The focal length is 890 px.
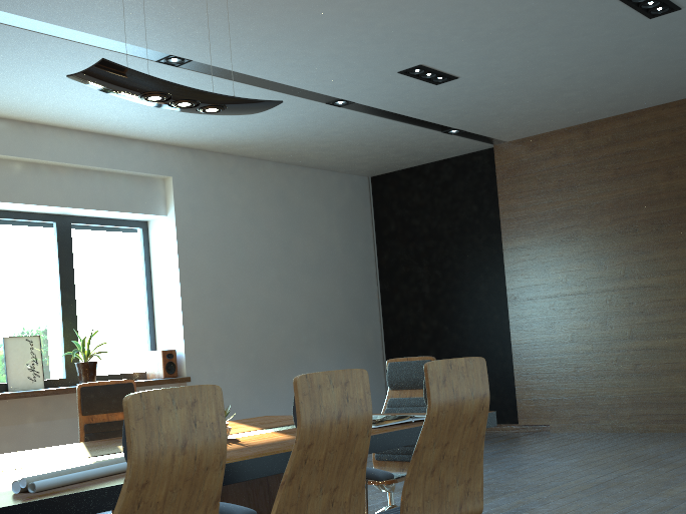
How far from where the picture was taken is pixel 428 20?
7.07 metres

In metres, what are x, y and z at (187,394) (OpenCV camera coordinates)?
(-0.45, 0.39, 2.52)

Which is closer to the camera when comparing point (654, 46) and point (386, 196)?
point (654, 46)

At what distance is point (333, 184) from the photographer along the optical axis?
489 inches

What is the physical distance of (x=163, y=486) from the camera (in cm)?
242

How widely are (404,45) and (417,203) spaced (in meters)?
5.07

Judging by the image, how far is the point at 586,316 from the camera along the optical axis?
1078 cm

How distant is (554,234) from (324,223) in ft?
10.0

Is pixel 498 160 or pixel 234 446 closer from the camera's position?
pixel 234 446

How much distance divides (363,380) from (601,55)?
5.99 m

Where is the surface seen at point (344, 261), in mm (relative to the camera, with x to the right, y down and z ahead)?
(18, 59, 12398)

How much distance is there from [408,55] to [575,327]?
4.57 metres

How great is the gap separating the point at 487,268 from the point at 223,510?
908 centimetres

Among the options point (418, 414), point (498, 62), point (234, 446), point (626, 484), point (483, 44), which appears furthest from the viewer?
point (498, 62)

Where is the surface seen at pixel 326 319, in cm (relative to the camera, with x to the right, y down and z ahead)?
(-22, 84, 1194)

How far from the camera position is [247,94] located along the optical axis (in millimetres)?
8555

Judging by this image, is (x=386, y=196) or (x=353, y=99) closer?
(x=353, y=99)

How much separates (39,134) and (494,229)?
583 centimetres

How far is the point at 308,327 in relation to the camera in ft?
38.2

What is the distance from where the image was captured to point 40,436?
28.2 ft

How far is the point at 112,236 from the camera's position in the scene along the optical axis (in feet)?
33.0

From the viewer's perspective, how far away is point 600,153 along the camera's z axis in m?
10.8

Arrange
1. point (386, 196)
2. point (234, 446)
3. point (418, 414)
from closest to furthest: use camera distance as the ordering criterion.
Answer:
point (234, 446), point (418, 414), point (386, 196)
